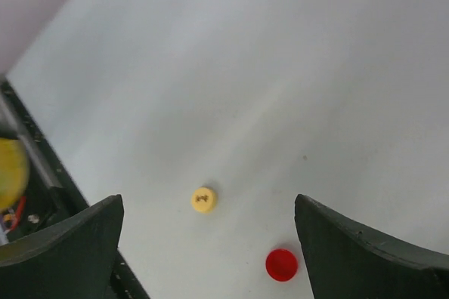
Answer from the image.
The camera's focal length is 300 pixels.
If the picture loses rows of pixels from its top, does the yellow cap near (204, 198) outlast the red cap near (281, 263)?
no
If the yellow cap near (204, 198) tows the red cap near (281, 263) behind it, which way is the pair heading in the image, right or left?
left
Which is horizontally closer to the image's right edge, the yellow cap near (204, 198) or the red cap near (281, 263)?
the red cap
